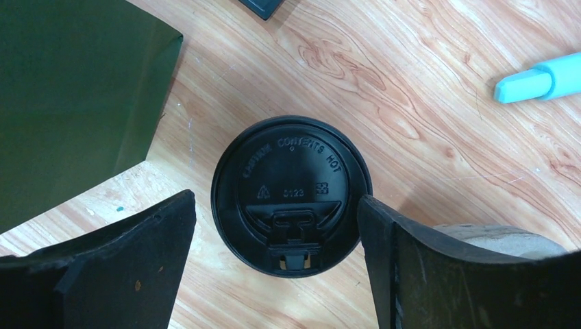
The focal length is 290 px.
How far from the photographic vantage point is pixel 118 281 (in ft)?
0.273

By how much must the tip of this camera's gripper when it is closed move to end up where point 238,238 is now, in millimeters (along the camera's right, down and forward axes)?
(-18, 18, -10)

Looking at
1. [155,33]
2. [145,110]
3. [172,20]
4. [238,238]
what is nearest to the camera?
[238,238]

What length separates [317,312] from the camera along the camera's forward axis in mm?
262

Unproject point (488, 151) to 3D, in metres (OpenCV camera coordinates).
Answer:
(0.179, -0.010, 0.260)

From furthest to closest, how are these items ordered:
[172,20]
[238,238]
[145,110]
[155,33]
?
[172,20] > [145,110] > [155,33] > [238,238]

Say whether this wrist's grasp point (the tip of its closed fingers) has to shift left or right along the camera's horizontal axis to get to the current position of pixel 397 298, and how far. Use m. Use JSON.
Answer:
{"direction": "right", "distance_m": 0.041}

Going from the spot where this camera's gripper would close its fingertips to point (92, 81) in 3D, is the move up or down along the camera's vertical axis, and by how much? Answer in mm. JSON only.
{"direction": "up", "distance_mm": 58}

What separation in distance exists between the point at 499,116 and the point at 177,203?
0.908ft

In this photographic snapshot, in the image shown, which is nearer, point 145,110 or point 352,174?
point 352,174

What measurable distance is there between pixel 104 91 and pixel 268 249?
0.399 ft

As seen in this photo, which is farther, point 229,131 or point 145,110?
point 229,131

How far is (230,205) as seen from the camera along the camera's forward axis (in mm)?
141

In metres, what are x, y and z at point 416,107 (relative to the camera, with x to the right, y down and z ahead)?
(0.113, -0.048, 0.256)

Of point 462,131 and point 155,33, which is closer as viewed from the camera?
point 155,33

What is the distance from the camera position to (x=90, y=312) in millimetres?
72

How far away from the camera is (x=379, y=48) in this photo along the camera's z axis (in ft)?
0.828

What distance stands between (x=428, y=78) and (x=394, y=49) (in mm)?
40

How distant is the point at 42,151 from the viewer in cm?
12.6

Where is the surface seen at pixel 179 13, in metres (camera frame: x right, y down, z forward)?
(-0.091, -0.126, 0.246)

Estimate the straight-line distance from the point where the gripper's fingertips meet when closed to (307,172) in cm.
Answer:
2.2

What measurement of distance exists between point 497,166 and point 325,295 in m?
0.192

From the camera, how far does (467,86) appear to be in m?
0.256

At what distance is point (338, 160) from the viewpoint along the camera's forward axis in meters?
0.142

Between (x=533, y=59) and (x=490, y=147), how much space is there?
0.085m

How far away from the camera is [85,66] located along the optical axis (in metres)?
0.136

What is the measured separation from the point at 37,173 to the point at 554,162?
37.5 cm
